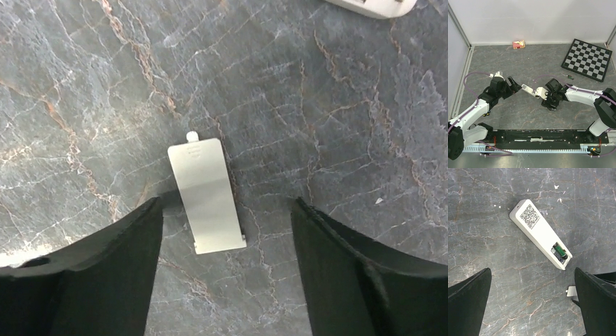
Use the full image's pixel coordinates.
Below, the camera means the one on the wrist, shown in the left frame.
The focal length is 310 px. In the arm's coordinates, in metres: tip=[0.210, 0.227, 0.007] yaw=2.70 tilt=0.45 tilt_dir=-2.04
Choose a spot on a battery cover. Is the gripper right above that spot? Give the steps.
Battery cover: at (206, 194)
Where the gripper would land: (226, 202)
Gap right in the picture ≈ -0.009 m
Gap up in the picture ≈ 0.006 m
Picture right, in the arm's axes = (cos(yaw), sin(yaw)) = (cos(2.70), sin(2.70)) = (-0.904, 0.427)
Picture up, in the arm's axes = (-sin(yaw), cos(yaw)) = (-0.427, -0.904)
Move = gap right × picture right + gap up × picture up = -0.009 × (-0.904, 0.427) + 0.006 × (-0.427, -0.904) = (0.006, -0.009) m
Goal = tip + move = (0.210, 0.227) + (0.006, -0.009) = (0.216, 0.218) m
Distance to move = √(0.006² + (-0.009)²) = 0.011 m
Lined up (within 0.02 m)? 0.011 < 0.02, so yes
